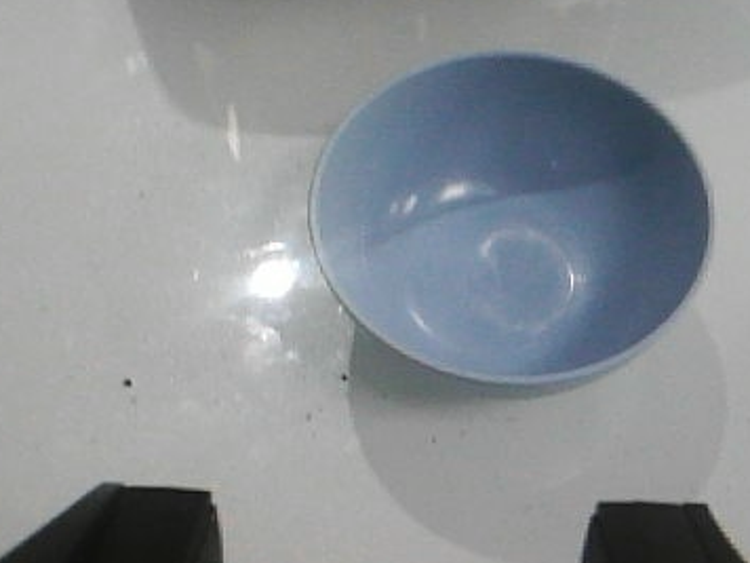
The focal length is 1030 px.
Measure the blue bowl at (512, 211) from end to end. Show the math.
Real span ≈ 13.1 cm
Opposite edges: (316, 169), (702, 266)
Span in pixels = √((702 - 316)² + (266 - 169)²) = 398 px
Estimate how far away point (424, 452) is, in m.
0.364
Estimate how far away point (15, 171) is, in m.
0.419
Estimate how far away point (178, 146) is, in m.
0.425
